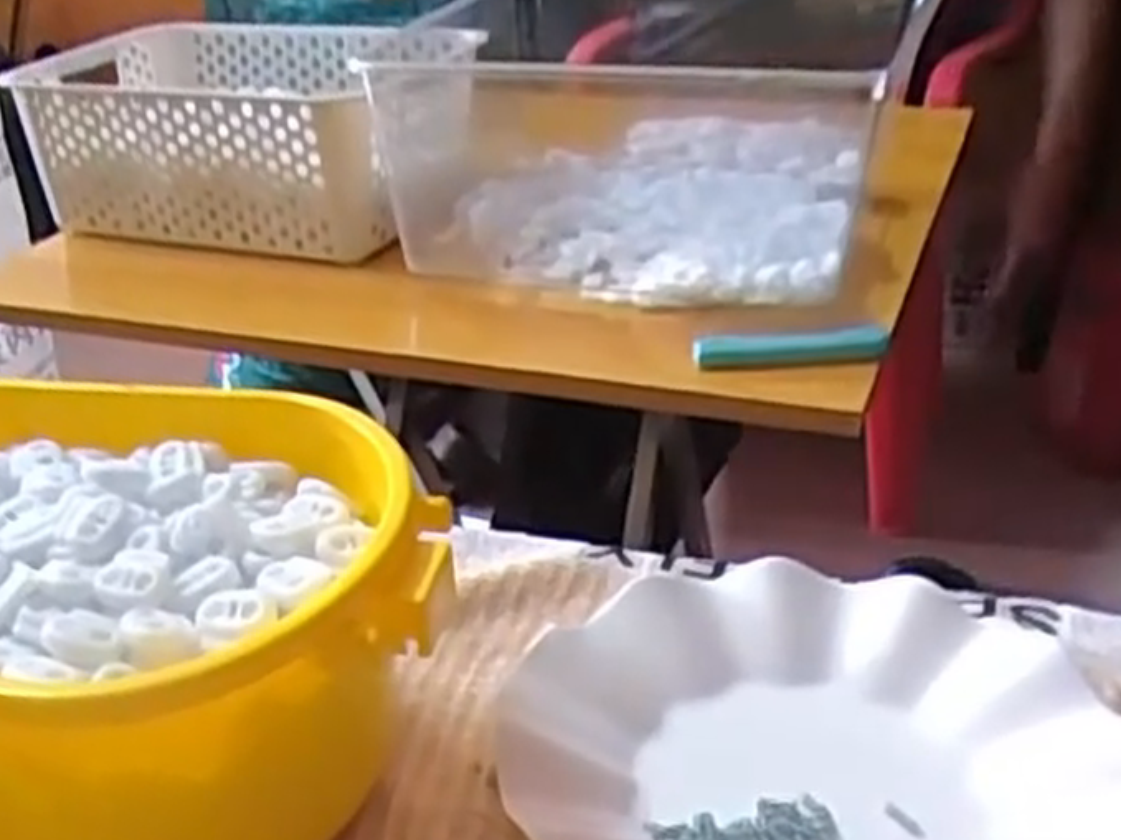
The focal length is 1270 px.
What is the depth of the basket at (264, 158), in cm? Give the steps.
Endpoints: (2, 84), (473, 39)
Physical size ≈ 34.7 cm
Apparent size = √((473 − 2)² + (84 − 39)²) = 473 px
Depth = focal length × physical size ÷ apparent size = 1270 × 34.7 ÷ 473 = 93.2 cm
